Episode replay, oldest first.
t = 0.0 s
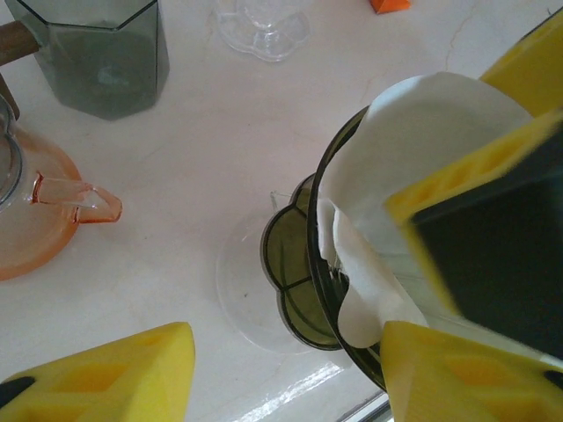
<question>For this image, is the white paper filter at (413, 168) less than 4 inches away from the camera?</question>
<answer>No</answer>
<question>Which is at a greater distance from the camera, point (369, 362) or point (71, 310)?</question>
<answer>Looks like point (71, 310).</answer>
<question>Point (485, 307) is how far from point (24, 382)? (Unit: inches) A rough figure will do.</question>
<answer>Somewhere around 4 inches.</answer>
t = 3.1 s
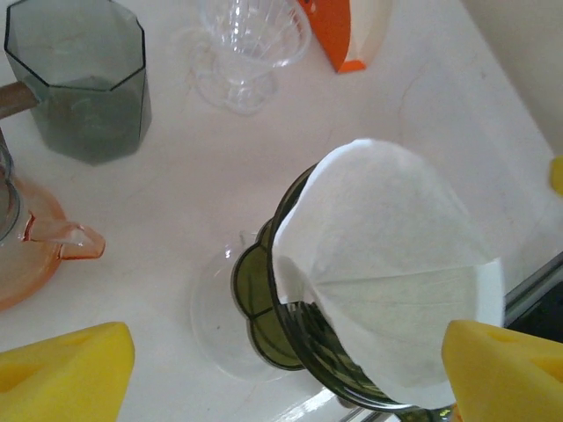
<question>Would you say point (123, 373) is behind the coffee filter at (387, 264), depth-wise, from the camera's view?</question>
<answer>No</answer>
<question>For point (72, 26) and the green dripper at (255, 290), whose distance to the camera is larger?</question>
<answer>Point (72, 26) is farther.</answer>
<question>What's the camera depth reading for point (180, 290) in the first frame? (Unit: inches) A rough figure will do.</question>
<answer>10 inches from the camera.</answer>
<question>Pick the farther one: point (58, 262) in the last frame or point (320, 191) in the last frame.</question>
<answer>Point (58, 262) in the last frame is the farther one.</answer>
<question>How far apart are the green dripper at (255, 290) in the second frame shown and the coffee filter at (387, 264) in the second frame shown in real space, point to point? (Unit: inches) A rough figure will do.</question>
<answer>That's roughly 3 inches.</answer>
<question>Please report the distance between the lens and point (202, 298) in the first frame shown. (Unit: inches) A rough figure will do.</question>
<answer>10 inches from the camera.</answer>
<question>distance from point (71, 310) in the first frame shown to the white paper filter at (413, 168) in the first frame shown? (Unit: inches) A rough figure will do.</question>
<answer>Around 9 inches, point to point.</answer>
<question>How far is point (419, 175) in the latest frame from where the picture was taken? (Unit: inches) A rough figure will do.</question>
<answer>It's roughly 6 inches from the lens.</answer>
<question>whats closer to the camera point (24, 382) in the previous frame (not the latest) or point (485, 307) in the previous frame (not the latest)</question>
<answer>Looks like point (24, 382) in the previous frame (not the latest).</answer>
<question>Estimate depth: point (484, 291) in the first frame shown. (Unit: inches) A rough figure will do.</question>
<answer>Roughly 3 inches.</answer>
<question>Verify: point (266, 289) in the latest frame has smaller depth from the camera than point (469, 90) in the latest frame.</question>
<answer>Yes</answer>
